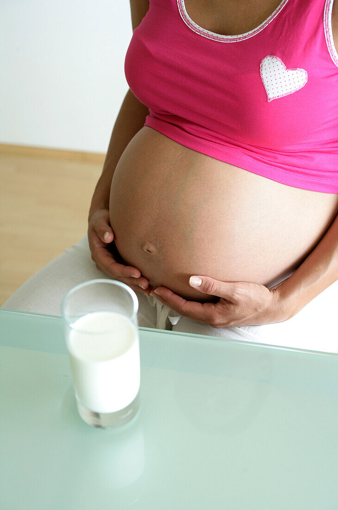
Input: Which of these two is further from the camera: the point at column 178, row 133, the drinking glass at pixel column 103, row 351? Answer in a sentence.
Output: Measured from the camera, the farther of the point at column 178, row 133 and the drinking glass at pixel column 103, row 351 is the point at column 178, row 133.
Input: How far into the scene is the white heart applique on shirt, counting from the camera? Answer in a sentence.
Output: Judging by eye, the white heart applique on shirt is 0.735 m from the camera.
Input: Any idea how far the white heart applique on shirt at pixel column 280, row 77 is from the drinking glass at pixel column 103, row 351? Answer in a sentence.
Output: The white heart applique on shirt at pixel column 280, row 77 and the drinking glass at pixel column 103, row 351 sit about 0.356 m from each other.
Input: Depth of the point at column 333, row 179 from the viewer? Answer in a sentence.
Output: The picture puts the point at column 333, row 179 at a depth of 0.792 m.
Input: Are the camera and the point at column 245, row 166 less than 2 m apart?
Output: yep
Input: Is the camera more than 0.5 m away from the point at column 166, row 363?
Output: yep
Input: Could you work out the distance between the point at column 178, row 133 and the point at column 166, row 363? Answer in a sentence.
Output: The distance separating the point at column 178, row 133 and the point at column 166, row 363 is roughly 0.271 m.
